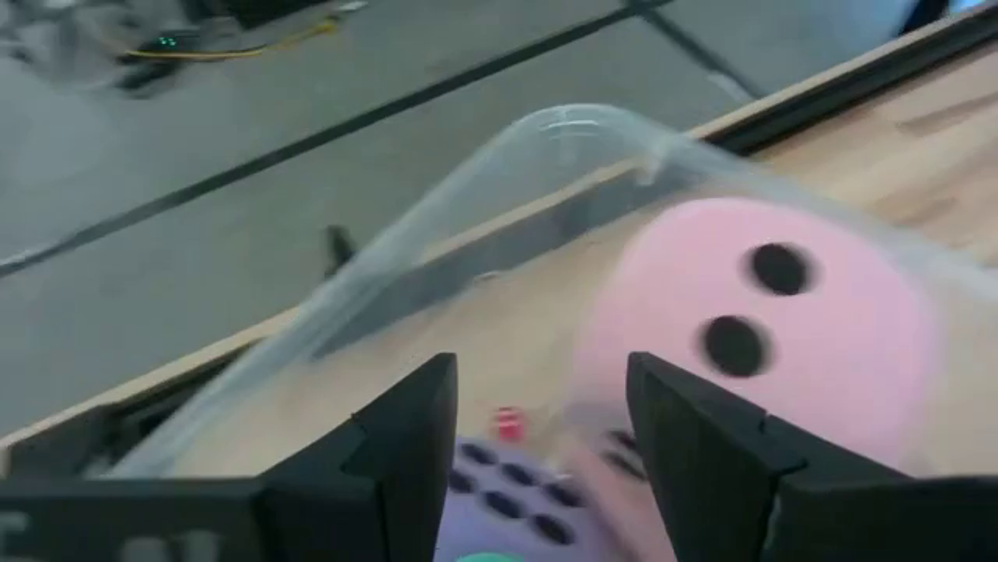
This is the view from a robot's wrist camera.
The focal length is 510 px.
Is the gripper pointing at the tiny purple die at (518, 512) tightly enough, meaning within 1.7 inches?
No
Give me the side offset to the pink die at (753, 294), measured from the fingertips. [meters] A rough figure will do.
0.05 meters to the right
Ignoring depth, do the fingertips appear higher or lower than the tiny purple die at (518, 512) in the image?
Higher
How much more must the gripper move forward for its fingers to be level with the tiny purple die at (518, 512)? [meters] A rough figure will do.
0.05 meters
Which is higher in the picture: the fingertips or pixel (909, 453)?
The fingertips
